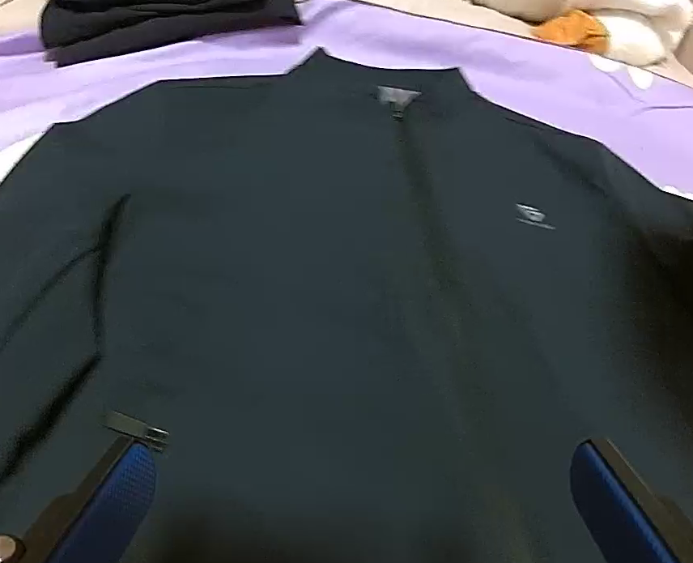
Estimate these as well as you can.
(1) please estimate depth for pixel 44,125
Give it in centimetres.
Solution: Estimated at 38.3 cm.
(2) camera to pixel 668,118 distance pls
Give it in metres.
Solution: It's roughly 0.616 m from the lens.
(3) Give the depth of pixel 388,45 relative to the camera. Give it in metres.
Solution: 0.572 m.
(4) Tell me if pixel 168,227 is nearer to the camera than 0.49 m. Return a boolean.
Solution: True
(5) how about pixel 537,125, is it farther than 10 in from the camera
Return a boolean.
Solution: True
